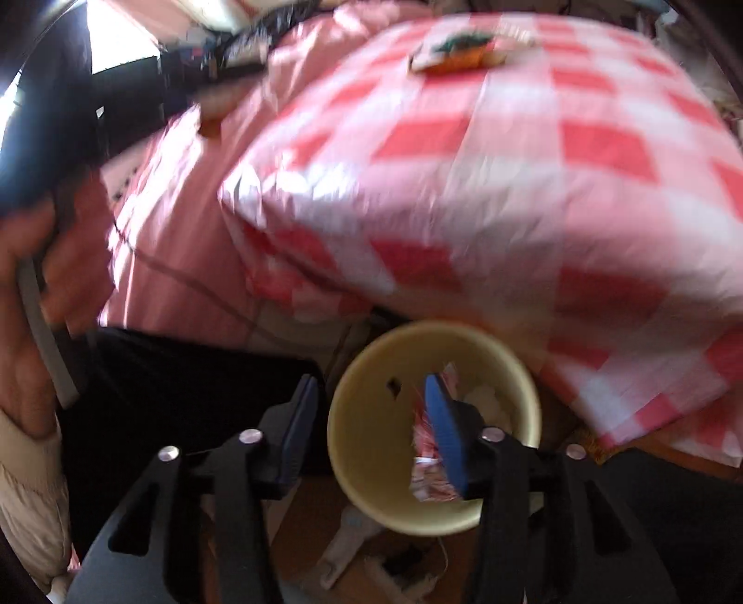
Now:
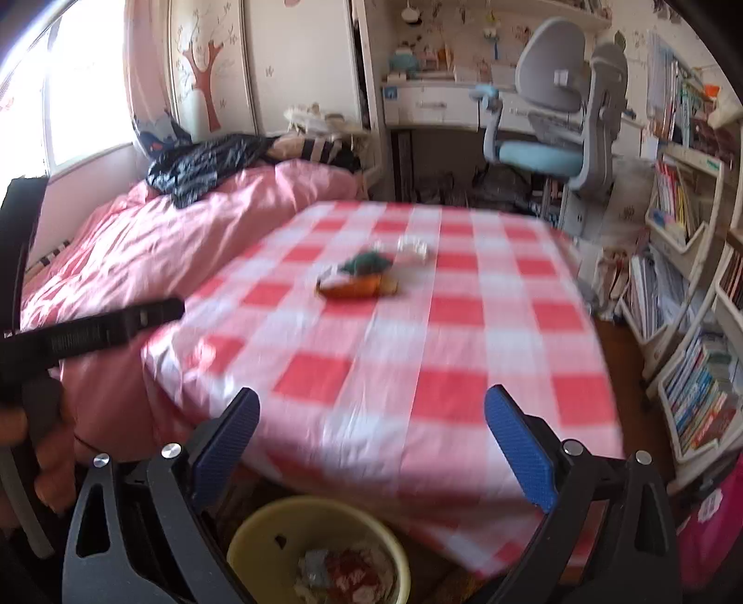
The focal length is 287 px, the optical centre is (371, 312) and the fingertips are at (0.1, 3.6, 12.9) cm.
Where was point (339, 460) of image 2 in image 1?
[472, 219]
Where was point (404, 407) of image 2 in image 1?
[552, 153]
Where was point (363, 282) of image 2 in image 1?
[464, 55]
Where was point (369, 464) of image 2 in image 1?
[517, 221]
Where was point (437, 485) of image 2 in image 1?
[614, 259]
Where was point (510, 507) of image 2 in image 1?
[684, 328]
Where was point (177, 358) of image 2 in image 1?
[253, 173]
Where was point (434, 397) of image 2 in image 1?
[585, 147]
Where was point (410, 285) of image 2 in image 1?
[520, 60]
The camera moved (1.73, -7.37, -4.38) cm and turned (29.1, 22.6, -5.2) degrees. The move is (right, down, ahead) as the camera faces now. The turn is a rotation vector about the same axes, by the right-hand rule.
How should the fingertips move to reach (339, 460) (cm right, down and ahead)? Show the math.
In image 1: (472, 219)
Lens distortion: too large to triangulate
Depth ≈ 17.3 cm
Right of the camera ≈ -2.1 cm
Down from the camera ≈ 9.9 cm
Offset = (right, down, depth) - fingertips = (-2.1, 9.9, 17.3) - (0.1, 3.6, 12.9) = (-2.2, 6.3, 4.4) cm
Between the fingers? no
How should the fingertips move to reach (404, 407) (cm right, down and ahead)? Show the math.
In image 1: (552, 153)
Lens distortion: too large to triangulate
Depth ≈ 19.7 cm
Right of the camera ≈ 2.4 cm
Down from the camera ≈ 6.8 cm
Offset = (right, down, depth) - fingertips = (2.4, 6.8, 19.7) - (0.1, 3.6, 12.9) = (2.3, 3.2, 6.8) cm
Between the fingers? no
